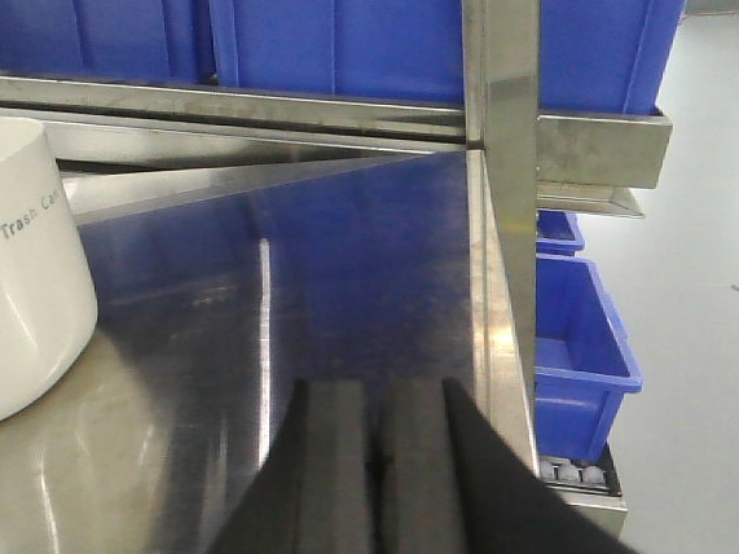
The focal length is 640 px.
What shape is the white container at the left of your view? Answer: It is rounded, with curved sides and a rounded lower edge.
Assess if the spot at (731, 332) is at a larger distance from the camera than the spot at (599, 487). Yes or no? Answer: yes
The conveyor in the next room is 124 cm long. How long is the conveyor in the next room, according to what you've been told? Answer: 124 cm
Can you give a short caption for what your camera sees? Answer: Metal workstation with blue bins and a white container
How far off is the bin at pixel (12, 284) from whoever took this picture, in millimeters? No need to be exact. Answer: About 291 mm from the camera.
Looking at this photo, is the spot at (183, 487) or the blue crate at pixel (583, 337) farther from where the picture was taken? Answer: I'd go with the blue crate at pixel (583, 337).
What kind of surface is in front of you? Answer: A shiny metal worktop
